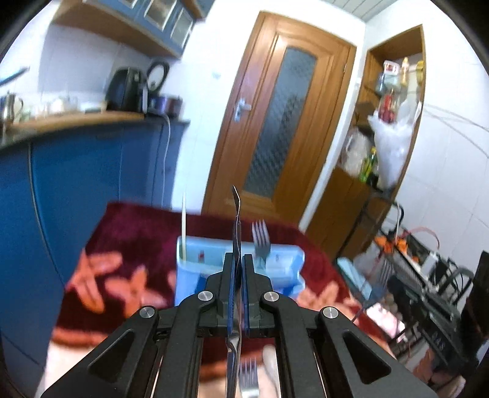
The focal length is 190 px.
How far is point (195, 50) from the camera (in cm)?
107.7
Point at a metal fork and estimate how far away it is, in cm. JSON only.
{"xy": [259, 228], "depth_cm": 27.9}
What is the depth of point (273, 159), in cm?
141.9
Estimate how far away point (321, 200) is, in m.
1.37
